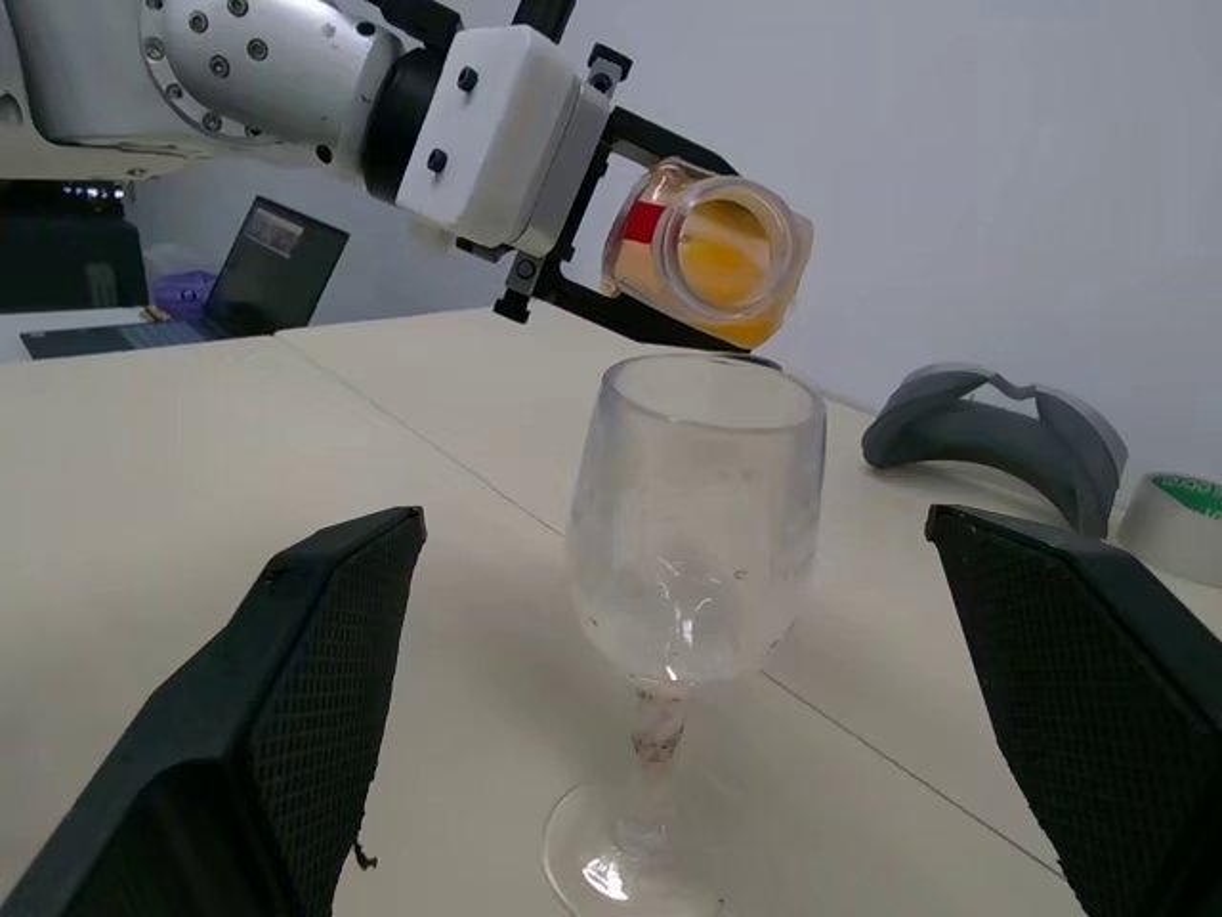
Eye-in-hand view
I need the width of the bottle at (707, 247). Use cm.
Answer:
4.8 cm
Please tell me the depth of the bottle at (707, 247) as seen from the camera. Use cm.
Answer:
18.4 cm
